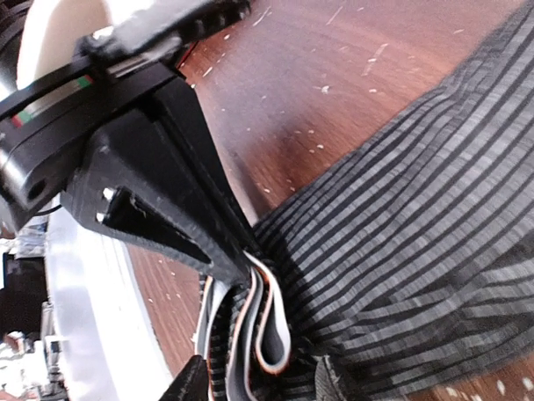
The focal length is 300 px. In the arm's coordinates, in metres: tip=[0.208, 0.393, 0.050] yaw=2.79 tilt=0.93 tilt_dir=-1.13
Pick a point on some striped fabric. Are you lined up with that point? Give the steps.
Striped fabric: pixel (402, 254)
Going straight down, the gripper lands at: (272, 365)
Offset right in the picture ~ 0.040 m
Offset up in the picture ~ 0.038 m
Picture right, in the arm's axes = (cos(yaw), sin(yaw)) = (cos(2.79), sin(2.79)) = (-0.939, 0.344)
Picture up, in the arm's axes = (-sin(yaw), cos(yaw)) = (-0.344, -0.939)
Move = offset right * picture right + offset up * picture up = 0.040 * (-0.939, 0.344) + 0.038 * (-0.344, -0.939) = (-0.051, -0.022) m
New position = tip + move = (0.208, 0.393) + (-0.051, -0.022) = (0.157, 0.371) m
Length of the move = sqrt((-0.051)**2 + (-0.022)**2) = 0.056 m
Lined up (within 0.02 m)? 0.056 >= 0.02, so no
